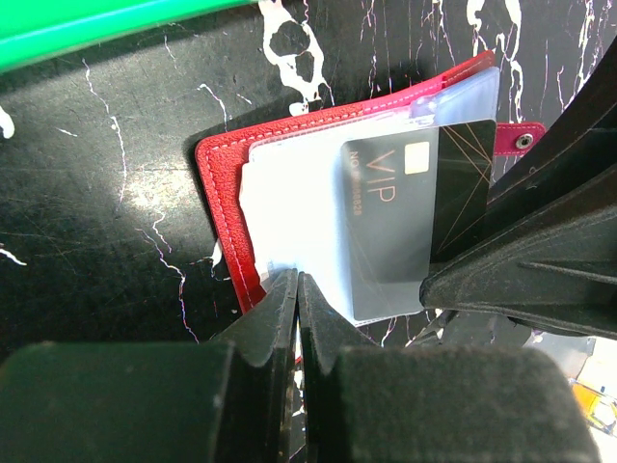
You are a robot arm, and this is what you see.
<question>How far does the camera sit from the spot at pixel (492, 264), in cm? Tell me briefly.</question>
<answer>The spot at pixel (492, 264) sits 13.3 cm from the camera.</answer>
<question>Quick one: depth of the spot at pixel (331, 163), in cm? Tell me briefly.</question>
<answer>In camera coordinates, the spot at pixel (331, 163) has a depth of 13.0 cm.</answer>
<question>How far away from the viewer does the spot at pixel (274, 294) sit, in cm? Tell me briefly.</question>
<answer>From where the picture was taken, the spot at pixel (274, 294) is about 11.3 cm away.</answer>
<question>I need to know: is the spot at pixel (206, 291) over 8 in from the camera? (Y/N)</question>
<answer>N</answer>
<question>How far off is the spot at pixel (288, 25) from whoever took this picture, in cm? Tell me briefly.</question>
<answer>Measured from the camera, the spot at pixel (288, 25) is 12.8 cm away.</answer>
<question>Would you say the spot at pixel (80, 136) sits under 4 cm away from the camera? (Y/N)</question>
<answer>N</answer>
